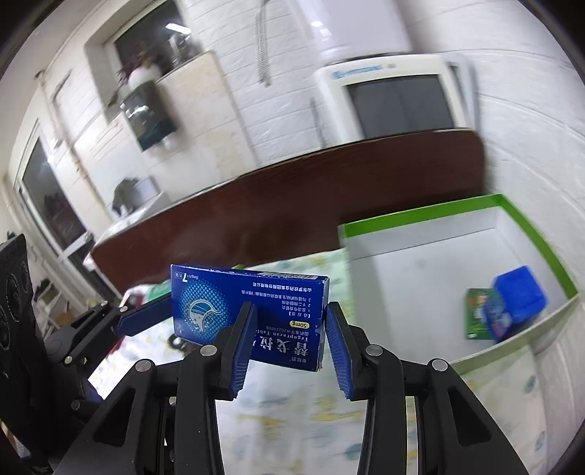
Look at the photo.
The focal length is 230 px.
Where along the depth axis is the green-rimmed carton near [421, 216], counting from the camera?
27.5 centimeters
Where along the depth axis is the box near [227, 303], counting from the camera?
12.9 centimeters
Where along the depth axis is the green packet near [477, 314], counting from the camera?
17.8 centimeters
Where along the depth axis is the point at [353, 376], counting from the camera?
6.7 centimeters
Where along the depth axis is the point at [141, 147], counting from the camera?
65.2 centimeters
Where along the depth axis is the point at [155, 146], counting from the camera?
72.2 centimeters
Camera distance of the point at [431, 201]?
27.5 centimeters
Range to the point at [463, 292]?
22.5 centimeters
